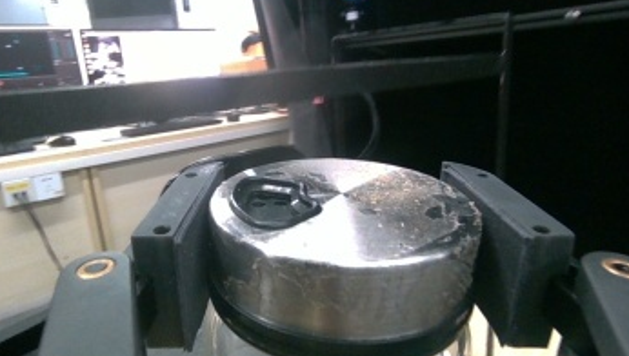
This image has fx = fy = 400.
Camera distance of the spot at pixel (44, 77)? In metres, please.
1.6

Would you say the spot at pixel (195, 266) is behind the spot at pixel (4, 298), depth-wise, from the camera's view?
nope

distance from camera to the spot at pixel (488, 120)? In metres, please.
1.3

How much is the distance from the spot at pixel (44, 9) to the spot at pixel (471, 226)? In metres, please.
3.6

